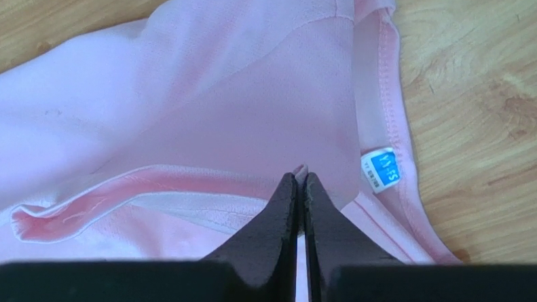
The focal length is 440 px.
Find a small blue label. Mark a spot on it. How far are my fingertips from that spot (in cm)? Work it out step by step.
Where the fingertips would meet: at (303, 174), depth ≈ 14.9 cm
Small blue label: at (382, 167), depth ≈ 26.6 cm
Forward = object depth − fingertip depth = 26.6 − 14.9 = 11.7 cm
Right of the fingertips ≈ 4.7 cm
Down from the fingertips ≈ 0.9 cm
Straight-line distance = √(forward² + right² + down²) = √(11.7² + 4.7² + 0.9²) = 12.6 cm
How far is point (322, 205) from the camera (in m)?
0.109
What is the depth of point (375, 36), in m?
0.248
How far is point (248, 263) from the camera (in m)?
0.073
